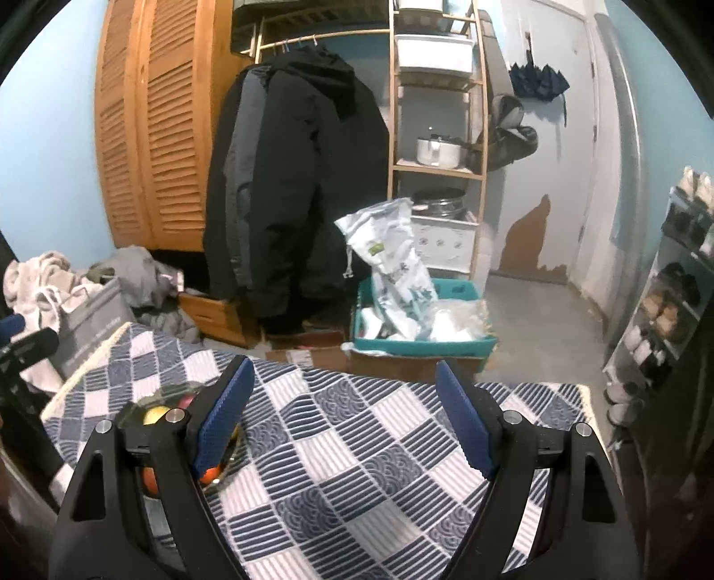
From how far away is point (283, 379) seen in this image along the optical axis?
0.477 metres

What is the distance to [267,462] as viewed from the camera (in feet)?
1.059

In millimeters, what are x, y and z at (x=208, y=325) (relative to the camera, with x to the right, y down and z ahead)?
(-569, 155, 1041)

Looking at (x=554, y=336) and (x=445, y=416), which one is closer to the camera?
(x=445, y=416)

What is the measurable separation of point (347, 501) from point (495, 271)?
1.688 meters

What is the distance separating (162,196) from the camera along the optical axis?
2.610 feet

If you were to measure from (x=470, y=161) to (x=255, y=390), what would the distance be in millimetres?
919

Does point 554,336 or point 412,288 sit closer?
point 412,288

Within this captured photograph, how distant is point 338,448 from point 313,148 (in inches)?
25.41

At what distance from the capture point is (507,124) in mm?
648

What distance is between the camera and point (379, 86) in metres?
0.868

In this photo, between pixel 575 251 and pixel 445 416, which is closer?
pixel 445 416

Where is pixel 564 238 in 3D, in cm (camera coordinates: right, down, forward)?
(142.7, -33.0, 135.4)

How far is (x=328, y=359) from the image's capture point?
858 mm

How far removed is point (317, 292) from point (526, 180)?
1396 millimetres

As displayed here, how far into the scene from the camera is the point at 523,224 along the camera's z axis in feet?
4.613

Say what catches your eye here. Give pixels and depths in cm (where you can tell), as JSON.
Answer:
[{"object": "wooden shelf", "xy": [435, 170], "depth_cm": 73.6}, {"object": "teal crate", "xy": [420, 344], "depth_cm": 60.0}, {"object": "bare cloth", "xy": [357, 446], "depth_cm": 37.7}, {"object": "bowl", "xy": [154, 402]}]

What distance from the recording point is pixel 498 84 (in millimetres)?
590
